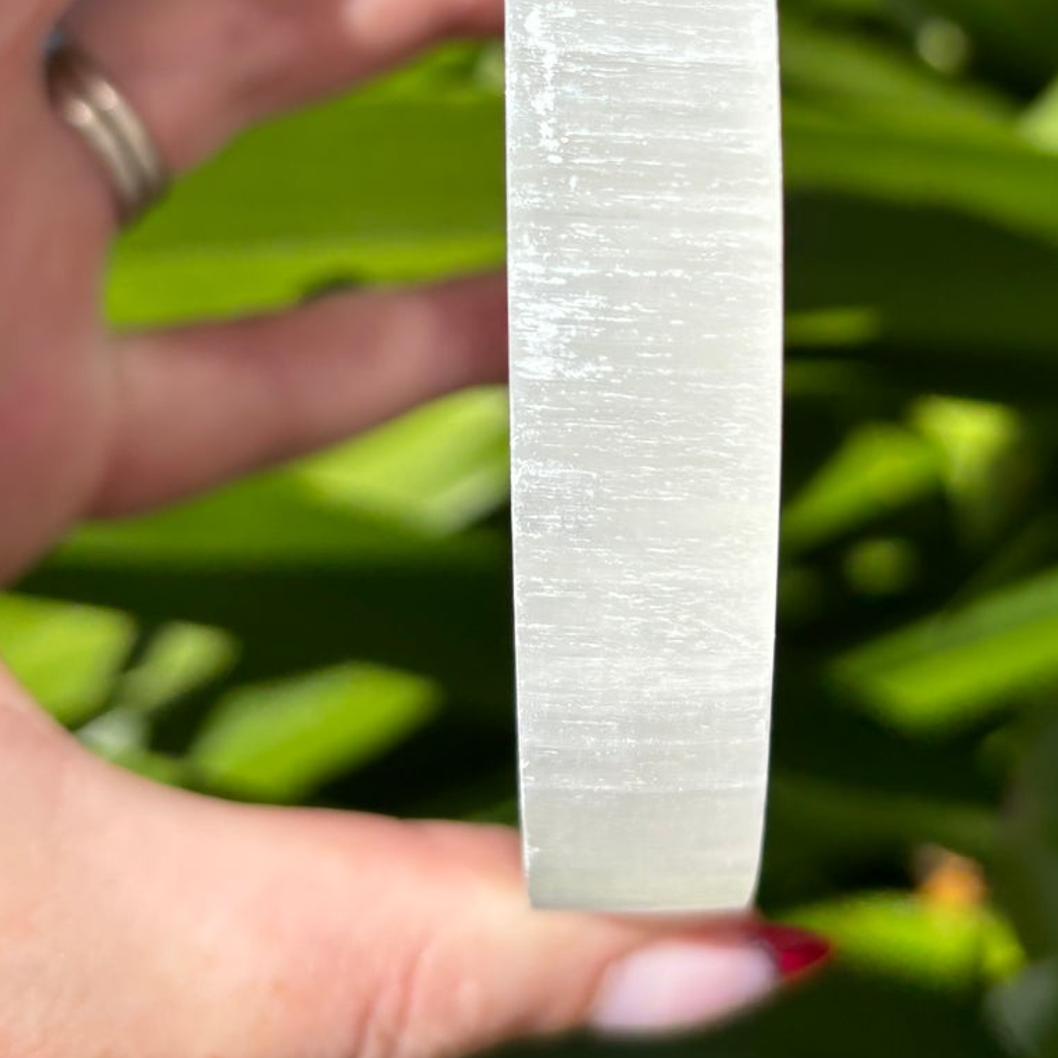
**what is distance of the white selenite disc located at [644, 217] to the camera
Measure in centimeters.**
18.3 centimeters

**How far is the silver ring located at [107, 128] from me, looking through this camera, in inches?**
11.0 inches

